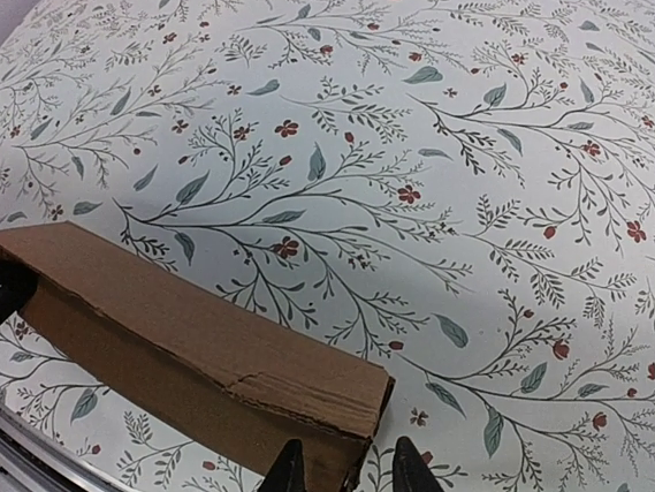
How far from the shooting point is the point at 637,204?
0.783 feet

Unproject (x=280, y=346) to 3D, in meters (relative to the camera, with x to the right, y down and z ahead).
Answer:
(-0.019, 0.040, 0.151)

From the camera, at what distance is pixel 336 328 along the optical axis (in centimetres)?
23.1

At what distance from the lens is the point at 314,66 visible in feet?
1.018

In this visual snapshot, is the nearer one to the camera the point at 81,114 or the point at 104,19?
the point at 81,114

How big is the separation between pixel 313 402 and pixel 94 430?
0.206 m

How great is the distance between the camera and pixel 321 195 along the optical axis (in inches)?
10.40

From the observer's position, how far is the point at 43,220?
0.285 m

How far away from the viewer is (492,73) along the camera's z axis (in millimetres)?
293

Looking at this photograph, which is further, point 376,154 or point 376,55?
point 376,55

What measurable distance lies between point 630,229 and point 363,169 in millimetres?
208

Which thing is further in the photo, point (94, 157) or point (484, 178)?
point (94, 157)

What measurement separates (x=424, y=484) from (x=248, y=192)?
233 mm

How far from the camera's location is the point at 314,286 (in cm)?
24.2

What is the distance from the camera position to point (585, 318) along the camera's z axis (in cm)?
21.5

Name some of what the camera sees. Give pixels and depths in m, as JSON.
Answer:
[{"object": "paper box", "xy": [191, 347], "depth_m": 0.121}]

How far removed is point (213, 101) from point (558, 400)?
339 millimetres

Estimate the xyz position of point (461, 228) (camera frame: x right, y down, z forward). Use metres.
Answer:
(0.087, -0.011, 0.246)
